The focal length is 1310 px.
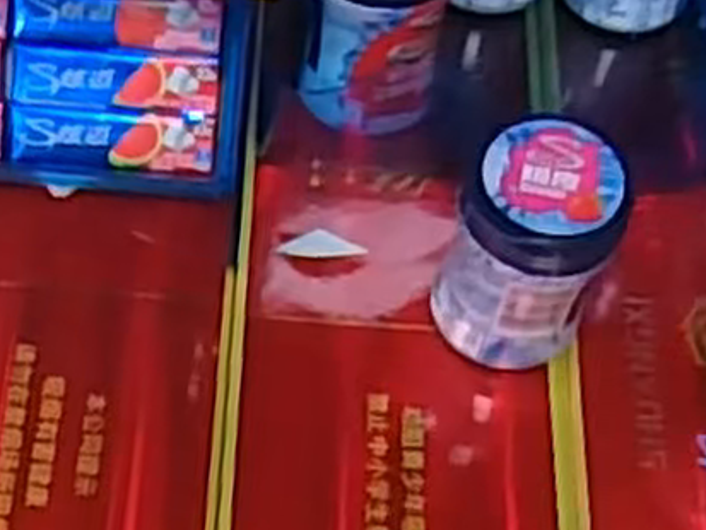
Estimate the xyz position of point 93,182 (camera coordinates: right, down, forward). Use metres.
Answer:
(-0.092, -0.029, 0.456)

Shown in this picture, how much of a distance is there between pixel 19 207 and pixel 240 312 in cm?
8.9

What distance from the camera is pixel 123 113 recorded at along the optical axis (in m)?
0.447

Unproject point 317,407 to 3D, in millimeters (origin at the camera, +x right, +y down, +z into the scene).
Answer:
(-12, 47, 428)

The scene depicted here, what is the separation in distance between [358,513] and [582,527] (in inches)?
2.74

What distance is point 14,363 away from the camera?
0.422m

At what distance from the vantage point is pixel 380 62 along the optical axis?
44.7cm

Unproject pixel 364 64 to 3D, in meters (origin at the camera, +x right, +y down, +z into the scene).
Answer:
(0.003, -0.068, 0.448)

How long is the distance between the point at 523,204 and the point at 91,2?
0.163 metres

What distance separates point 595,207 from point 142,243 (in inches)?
6.23

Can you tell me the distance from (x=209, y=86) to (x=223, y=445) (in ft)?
0.404

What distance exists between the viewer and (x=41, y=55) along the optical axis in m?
0.440

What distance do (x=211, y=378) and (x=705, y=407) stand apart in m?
0.163

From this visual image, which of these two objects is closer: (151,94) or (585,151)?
(585,151)

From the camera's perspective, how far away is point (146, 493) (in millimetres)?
401

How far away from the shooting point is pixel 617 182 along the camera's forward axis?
39.1cm

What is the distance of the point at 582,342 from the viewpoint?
45.2 centimetres

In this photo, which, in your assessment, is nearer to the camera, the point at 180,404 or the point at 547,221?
the point at 547,221

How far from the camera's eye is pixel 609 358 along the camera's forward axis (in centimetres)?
44.9

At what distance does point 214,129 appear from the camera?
450mm
